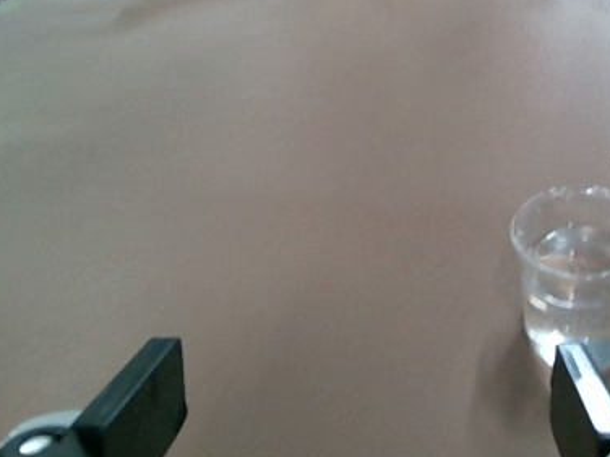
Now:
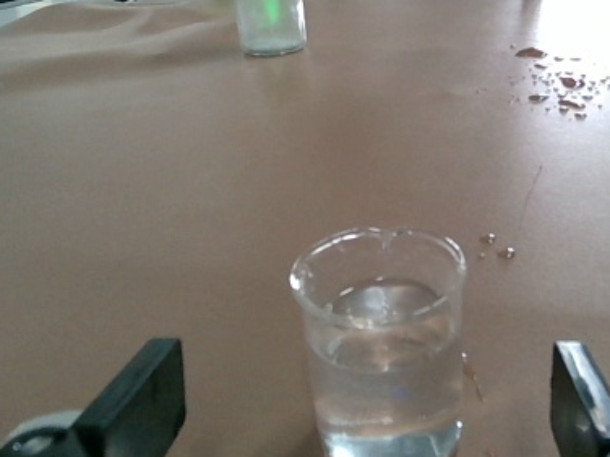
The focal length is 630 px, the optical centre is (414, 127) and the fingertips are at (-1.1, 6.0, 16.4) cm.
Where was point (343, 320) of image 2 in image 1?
[546, 264]
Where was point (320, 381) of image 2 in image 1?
[532, 307]
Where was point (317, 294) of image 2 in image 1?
[527, 246]
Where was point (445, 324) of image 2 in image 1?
out of view
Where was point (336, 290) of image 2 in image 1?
[538, 239]
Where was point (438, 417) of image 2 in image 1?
out of view
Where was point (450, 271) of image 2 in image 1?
out of view
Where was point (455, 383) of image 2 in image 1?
out of view
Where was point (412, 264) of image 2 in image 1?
[591, 213]
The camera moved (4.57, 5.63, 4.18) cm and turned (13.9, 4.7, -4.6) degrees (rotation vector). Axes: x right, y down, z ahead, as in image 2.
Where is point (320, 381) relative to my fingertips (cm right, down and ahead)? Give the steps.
In image 1: (532, 307)
Lens distortion: small
Without the rotation = (532, 307) rotated by (-13.9, -4.7, 4.6) degrees = (466, 493)
Shift in x = 466 - 320 = 146 px
Pixels from centre = 466 - 414 = 52 px
Depth = (focal length × move right - pixels from centre × move ahead) / shift = (630 × 4.57 - 52 × 4.18) / 146 = (2879.1 - 217.36) / 146 = 2661.74 / 146 = 18.2 cm
Right of the camera = (x - centre x) × depth / focal length = (320 - 414) × 18.2 / 630 = -2.7 cm
Down from the camera = (y - centre y) × depth / focal length = (381 - 127) × 18.2 / 630 = 7.3 cm
Offset = (right, down, depth) - fingertips = (-2.7, 7.3, 18.2) - (-1.1, 6.0, 16.4) = (-1.6, 1.3, 1.8) cm
If I closed now, would that point be between the fingertips? no
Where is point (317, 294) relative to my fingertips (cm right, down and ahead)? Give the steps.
In image 1: (527, 246)
Lens distortion: small
Without the rotation = (527, 246) rotated by (-13.9, -4.7, 4.6) degrees = (464, 420)
Shift in x = 464 - 317 = 147 px
Pixels from centre = 464 - 414 = 50 px
Depth = (focal length × move right - pixels from centre × move ahead) / shift = (630 × 4.57 - 50 × 4.18) / 147 = (2879.1 - 209) / 147 = 2670.1 / 147 = 18.2 cm
Right of the camera = (x - centre x) × depth / focal length = (317 - 414) × 18.2 / 630 = -2.8 cm
Down from the camera = (y - centre y) × depth / focal length = (294 - 127) × 18.2 / 630 = 4.8 cm
Offset = (right, down, depth) - fingertips = (-2.8, 4.8, 18.2) - (-1.1, 6.0, 16.4) = (-1.7, -1.2, 1.8) cm
If I closed now, would that point be between the fingertips? no
